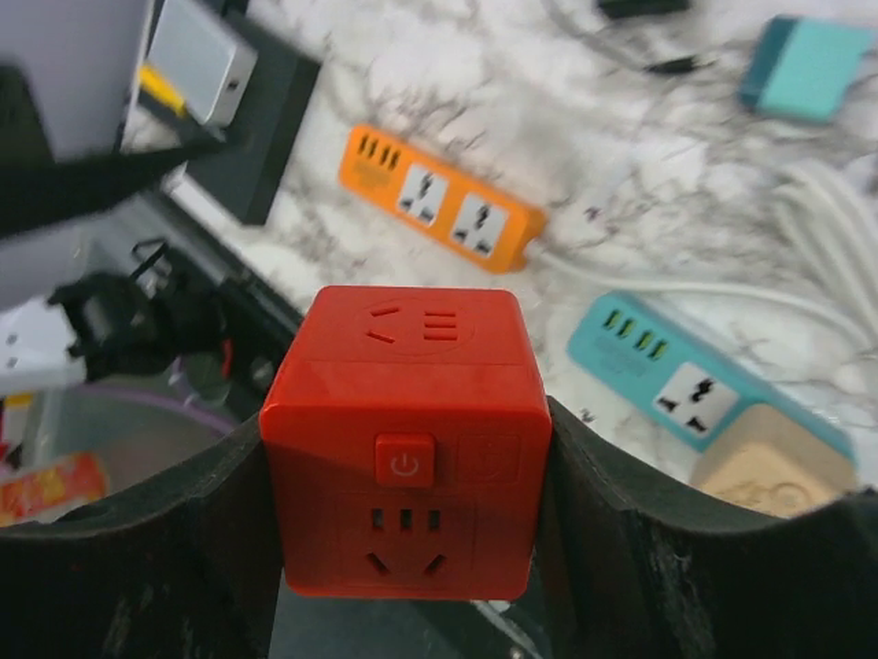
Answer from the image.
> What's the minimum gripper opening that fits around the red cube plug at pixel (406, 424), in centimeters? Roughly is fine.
Around 6 centimeters.
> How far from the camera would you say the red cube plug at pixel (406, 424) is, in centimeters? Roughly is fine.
Around 10 centimeters.
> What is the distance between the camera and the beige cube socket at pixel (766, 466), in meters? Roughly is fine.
Around 0.23 meters.
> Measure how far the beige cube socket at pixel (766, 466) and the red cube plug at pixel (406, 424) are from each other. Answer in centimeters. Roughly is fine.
Around 20 centimeters.
